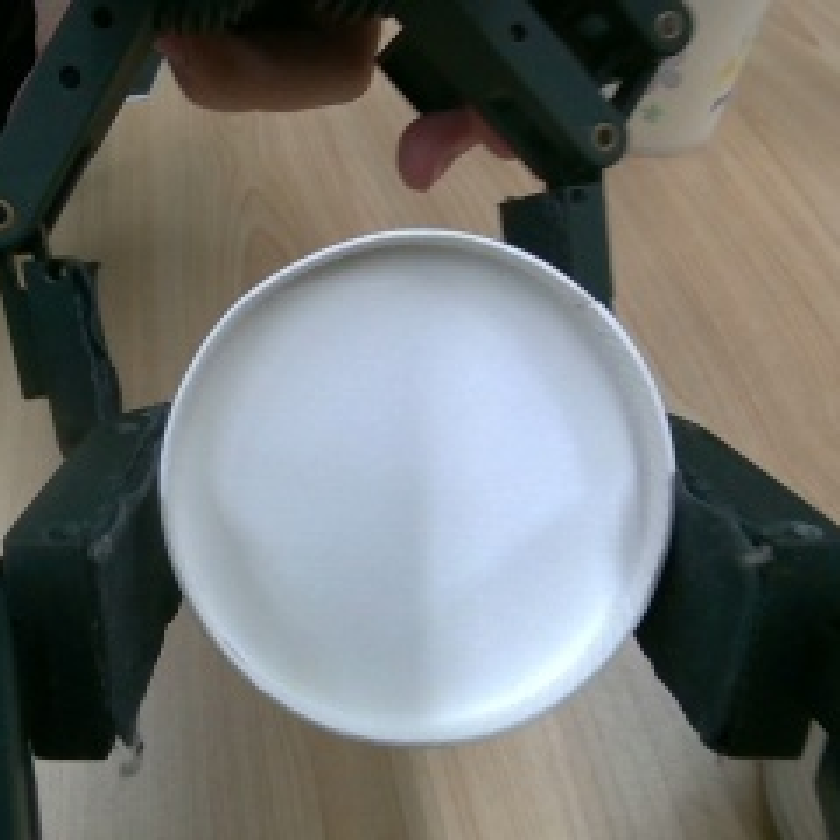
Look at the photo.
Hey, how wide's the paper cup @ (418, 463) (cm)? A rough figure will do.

I'd estimate 5cm.

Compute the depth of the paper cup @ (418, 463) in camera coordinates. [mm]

Somewhere near 78mm.

